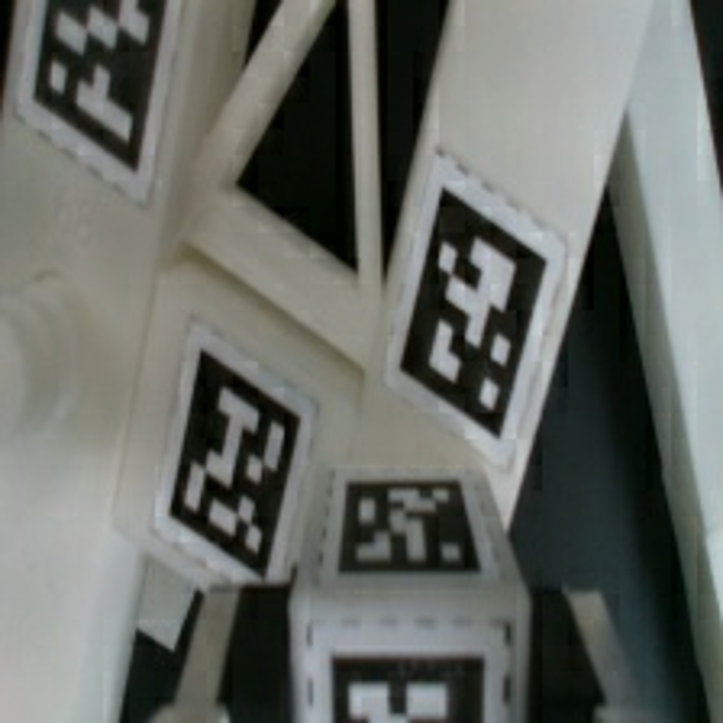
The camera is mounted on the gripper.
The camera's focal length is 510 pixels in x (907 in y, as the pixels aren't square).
Input: Between the surface at (576, 75) and the surface at (69, 272), what's the distance, in inches? Roughly is fine. Answer in JSON.
Output: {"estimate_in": 4}
Input: depth of the surface at (69, 272)
Report lengths in inches. Roughly is fine. Answer in JSON.
Output: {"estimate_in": 4}
Input: Can you tell how far the surface at (30, 592) is from the camera, in inches? Roughly is fine. Answer in JSON.
Output: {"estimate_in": 4}
Input: Of the surface at (95, 663) and the surface at (576, 75), is the latter farther from the camera? Answer in JSON.
Output: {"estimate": false}
Input: How far would I have to move to get from the surface at (547, 346) to the surface at (95, 663) in a straight line, in inches? Roughly is fine. Answer in JSON.
Output: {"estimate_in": 4}
Input: What's the depth to the surface at (53, 640), in inches? Roughly is fine. Answer in JSON.
Output: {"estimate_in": 4}
Input: Camera-to-surface at (547, 346) range, in inches? Roughly is fine. Answer in JSON.
Output: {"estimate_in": 4}
Input: Say whether the surface at (337, 382) is located less than 8.3 inches from the camera that shot this. Answer in JSON.
Output: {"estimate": true}
